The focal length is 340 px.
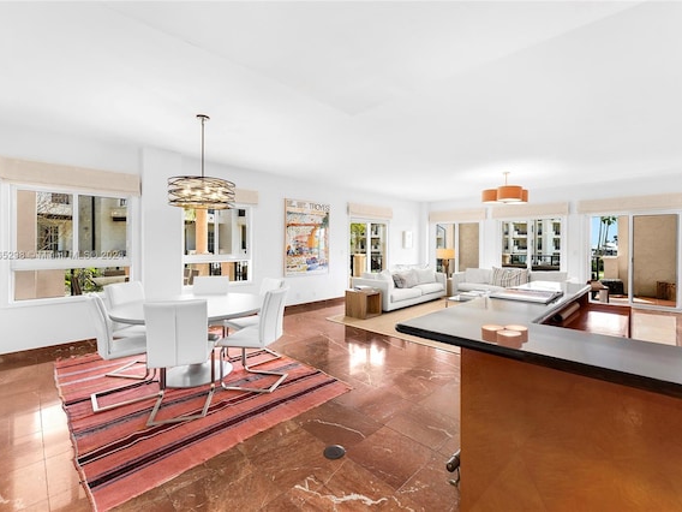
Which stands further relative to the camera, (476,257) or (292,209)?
(476,257)

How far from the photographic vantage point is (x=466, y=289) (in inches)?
279

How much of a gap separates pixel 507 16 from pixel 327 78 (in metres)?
1.19

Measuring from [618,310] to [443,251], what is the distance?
545 centimetres

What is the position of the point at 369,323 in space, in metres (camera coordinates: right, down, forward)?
(0.45, 1.06, 5.24)

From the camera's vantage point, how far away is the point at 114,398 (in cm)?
283

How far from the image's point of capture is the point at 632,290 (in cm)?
642

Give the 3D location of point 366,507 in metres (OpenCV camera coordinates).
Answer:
(0.13, 1.22, 1.62)

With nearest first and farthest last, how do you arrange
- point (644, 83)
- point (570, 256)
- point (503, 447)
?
point (503, 447) < point (644, 83) < point (570, 256)

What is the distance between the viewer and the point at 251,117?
341 centimetres

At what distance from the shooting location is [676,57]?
2210 mm

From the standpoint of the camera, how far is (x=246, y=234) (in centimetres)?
587

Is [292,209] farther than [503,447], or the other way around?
[292,209]

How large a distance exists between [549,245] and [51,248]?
881cm

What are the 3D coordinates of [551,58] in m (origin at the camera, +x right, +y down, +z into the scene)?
(1.47, -1.38, 2.28)

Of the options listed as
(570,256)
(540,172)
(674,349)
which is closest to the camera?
(674,349)

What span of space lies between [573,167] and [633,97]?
9.03 ft

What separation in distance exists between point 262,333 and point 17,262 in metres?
3.13

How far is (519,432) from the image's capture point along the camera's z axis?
1242mm

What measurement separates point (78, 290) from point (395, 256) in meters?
6.46

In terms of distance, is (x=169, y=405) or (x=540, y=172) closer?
(x=169, y=405)

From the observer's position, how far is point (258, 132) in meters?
3.88

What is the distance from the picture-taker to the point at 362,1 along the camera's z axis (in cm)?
172
